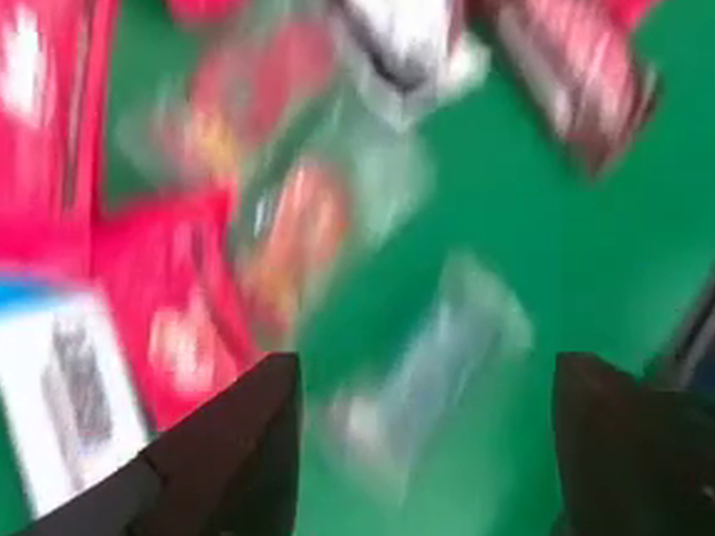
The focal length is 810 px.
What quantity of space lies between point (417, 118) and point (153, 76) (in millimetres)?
82

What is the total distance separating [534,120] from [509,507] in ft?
0.418

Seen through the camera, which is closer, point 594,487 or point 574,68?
point 594,487

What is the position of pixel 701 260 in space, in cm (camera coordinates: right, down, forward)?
(13.3, -0.3, 31.8)

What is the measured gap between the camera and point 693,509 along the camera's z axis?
2.75 inches

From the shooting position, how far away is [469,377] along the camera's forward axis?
24.8 centimetres

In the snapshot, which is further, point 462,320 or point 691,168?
point 691,168

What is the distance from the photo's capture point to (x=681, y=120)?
0.311 m

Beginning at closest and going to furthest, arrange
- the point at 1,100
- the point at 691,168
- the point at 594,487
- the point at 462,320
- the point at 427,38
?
the point at 594,487 < the point at 1,100 < the point at 427,38 < the point at 462,320 < the point at 691,168

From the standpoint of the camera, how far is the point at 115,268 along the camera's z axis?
18.4 centimetres

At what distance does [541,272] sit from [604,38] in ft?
0.257

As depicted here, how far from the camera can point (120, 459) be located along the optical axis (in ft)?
0.623

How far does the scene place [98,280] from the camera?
185mm

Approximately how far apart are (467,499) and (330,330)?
75 mm

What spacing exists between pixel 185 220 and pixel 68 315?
3.4 centimetres

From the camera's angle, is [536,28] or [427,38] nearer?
[427,38]

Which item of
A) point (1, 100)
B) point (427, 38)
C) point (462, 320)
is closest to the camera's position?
point (1, 100)

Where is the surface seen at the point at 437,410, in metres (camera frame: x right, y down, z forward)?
(0.023, 0.041, 0.238)

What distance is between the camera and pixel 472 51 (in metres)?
0.243

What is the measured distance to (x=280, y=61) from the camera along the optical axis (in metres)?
0.215

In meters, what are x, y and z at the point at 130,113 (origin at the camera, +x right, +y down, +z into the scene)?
(-0.056, -0.038, 0.197)

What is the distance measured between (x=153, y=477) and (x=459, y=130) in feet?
0.656

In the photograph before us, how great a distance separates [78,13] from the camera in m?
0.178
